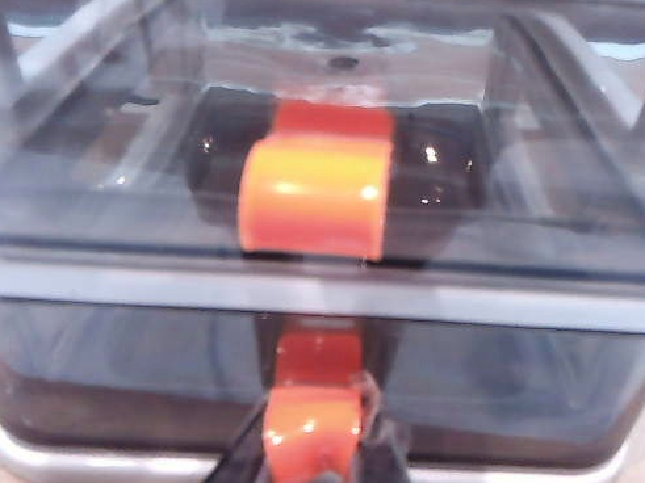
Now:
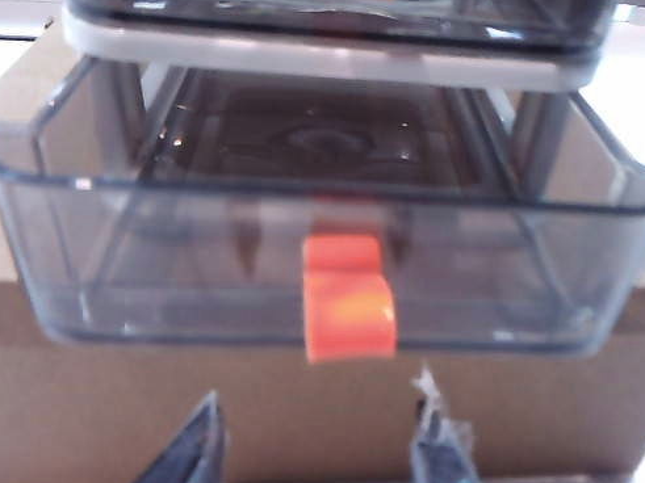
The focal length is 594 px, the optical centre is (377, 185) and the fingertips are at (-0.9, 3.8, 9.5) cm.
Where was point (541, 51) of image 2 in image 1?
[623, 282]
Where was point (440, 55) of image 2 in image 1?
[463, 281]
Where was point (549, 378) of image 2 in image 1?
out of view
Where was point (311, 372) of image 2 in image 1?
out of view
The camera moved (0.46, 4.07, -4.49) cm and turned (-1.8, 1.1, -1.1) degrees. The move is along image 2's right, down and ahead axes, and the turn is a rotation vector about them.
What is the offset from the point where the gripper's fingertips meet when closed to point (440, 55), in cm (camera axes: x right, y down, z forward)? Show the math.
Match in image 1: (463, 281)
Lens distortion: small
Corrected for the turn = (463, 281) rotated by (1.8, -1.1, 1.1) degrees = (449, 263)
Parallax in y = 263 − 55 = 208 px
Pixels from centre = 263 − 185 = 78 px
Depth = (focal length × move down − pixels from centre × move ahead) ÷ parallax = (594 × 4.07 − 78 × (-4.49)) ÷ 208 = (2417.58 − (-350.22)) ÷ 208 = 2767.8 ÷ 208 = 13.3 cm
Right of the camera = (x − centre x) × depth ÷ focal length = (440 − 377) × 13.3 ÷ 594 = 1.4 cm
Down from the camera = (y − centre y) × depth ÷ focal length = (55 − 185) × 13.3 ÷ 594 = -2.9 cm
Offset = (right, down, depth) − fingertips = (1.4, -2.9, 13.3) − (-0.9, 3.8, 9.5) = (2.3, -6.7, 3.8) cm
If I closed now, would that point be between the fingertips? no
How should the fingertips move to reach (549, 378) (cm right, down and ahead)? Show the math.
Match in image 1: out of view, so can't triangulate
Estimated depth ≈ 18.9 cm
Right of the camera = (x − centre x) × depth ÷ focal length = (549 − 377) × 18.9 ÷ 594 = 5.5 cm
Down from the camera = (y − centre y) × depth ÷ focal length = (378 − 185) × 18.9 ÷ 594 = 6.1 cm
Offset = (right, down, depth) − fingertips = (5.5, 6.1, 18.9) − (-0.9, 3.8, 9.5) = (6.4, 2.3, 9.4) cm
If I closed now, would that point be between the fingertips? no
